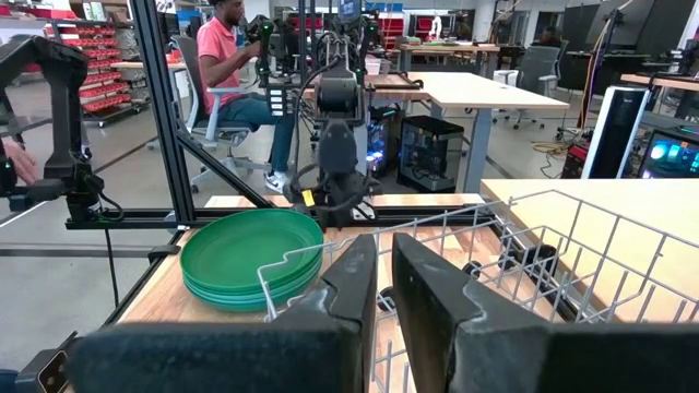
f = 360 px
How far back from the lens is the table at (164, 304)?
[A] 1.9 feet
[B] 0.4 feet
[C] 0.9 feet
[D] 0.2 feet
A
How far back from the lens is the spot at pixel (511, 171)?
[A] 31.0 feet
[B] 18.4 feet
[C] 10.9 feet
C
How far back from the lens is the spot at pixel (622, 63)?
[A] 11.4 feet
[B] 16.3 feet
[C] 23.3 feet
A
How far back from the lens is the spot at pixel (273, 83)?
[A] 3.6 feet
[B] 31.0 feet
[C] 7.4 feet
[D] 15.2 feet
C
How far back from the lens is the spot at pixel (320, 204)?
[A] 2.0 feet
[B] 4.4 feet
A
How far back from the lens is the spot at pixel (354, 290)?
0.2 feet
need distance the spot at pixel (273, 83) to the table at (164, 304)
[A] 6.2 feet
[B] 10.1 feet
A
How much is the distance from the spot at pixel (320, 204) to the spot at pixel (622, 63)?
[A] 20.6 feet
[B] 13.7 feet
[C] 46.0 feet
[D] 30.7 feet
B
